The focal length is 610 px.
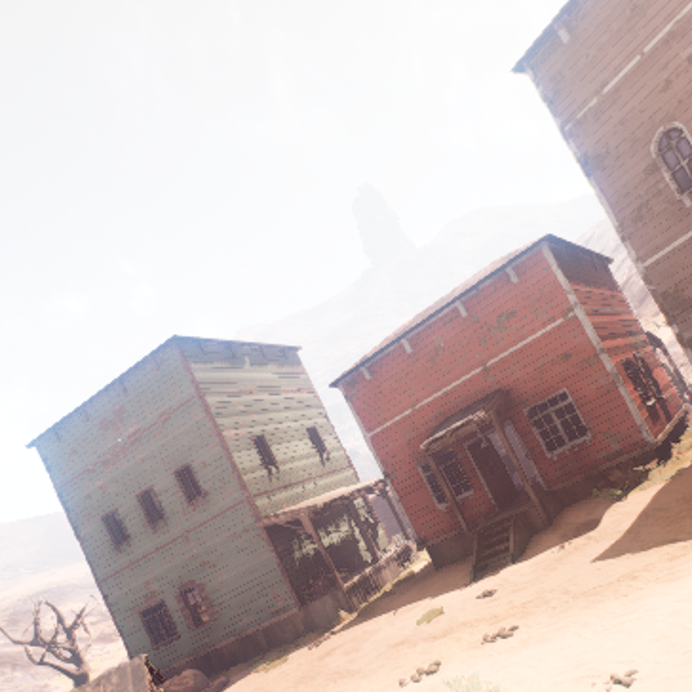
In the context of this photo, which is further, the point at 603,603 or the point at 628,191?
the point at 628,191

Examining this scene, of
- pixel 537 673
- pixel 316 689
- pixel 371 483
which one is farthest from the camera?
pixel 371 483

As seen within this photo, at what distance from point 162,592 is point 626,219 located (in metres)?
19.5

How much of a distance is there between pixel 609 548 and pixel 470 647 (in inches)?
144

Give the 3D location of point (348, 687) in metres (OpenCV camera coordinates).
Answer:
(0.05, 6.17, 10.21)

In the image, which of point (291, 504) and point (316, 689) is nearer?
point (316, 689)

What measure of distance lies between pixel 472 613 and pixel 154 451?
48.0 ft

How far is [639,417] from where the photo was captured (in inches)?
597

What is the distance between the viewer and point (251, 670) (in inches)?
703

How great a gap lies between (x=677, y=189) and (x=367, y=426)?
11107mm

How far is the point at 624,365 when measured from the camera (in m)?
16.6

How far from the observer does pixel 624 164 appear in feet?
48.9

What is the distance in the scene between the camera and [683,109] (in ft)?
44.8

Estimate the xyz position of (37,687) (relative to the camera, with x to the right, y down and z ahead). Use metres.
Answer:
(-19.50, 21.74, 37.51)

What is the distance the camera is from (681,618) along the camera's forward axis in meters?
6.15

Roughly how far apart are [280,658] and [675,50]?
18696mm

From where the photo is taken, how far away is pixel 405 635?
11905 millimetres

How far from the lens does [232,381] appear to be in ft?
77.1

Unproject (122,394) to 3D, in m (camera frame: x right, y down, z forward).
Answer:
(-8.06, 1.95, 22.97)

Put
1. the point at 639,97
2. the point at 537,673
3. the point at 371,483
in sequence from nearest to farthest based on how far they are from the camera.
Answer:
1. the point at 537,673
2. the point at 639,97
3. the point at 371,483

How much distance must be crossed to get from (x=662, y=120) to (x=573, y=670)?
1251 cm

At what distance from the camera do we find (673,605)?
21.9 ft

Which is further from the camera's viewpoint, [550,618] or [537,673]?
[550,618]
